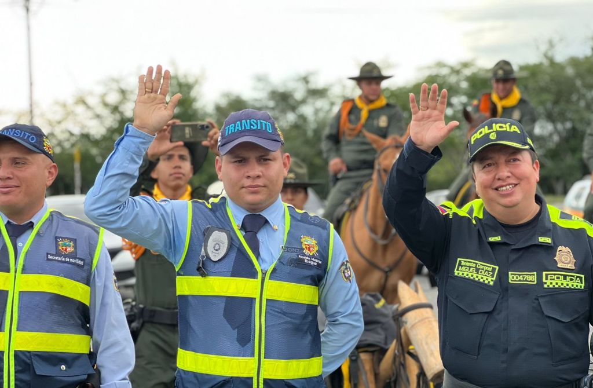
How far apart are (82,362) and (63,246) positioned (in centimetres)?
55

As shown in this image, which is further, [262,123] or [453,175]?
[453,175]

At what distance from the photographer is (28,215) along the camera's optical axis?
11.2ft

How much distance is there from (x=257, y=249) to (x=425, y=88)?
101 centimetres

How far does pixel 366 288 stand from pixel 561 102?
53276 mm

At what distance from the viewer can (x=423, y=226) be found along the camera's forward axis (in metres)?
3.17

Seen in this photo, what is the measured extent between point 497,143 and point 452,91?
4901 cm

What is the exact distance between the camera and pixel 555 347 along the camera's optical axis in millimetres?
2963

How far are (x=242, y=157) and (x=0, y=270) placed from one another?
1.22 meters

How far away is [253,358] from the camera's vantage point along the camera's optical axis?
2.99m

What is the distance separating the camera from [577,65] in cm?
5491

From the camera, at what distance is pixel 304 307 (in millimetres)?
3145

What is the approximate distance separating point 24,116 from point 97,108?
3.66 metres

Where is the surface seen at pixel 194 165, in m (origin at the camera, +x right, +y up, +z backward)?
(-0.80, 0.22, -5.59)

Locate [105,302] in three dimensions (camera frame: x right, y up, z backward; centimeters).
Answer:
(-92, -52, -342)

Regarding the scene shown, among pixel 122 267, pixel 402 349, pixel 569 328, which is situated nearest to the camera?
pixel 569 328

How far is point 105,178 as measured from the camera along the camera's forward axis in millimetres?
2898

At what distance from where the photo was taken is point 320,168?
54.1 metres

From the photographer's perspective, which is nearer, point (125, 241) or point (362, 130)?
point (125, 241)

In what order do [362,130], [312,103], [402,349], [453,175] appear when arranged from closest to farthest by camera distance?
[402,349]
[362,130]
[453,175]
[312,103]

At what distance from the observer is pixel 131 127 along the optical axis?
2.97 meters

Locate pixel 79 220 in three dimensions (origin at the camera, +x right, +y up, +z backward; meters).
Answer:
(-1.09, -0.14, -3.56)

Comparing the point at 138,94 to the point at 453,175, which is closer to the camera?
the point at 138,94
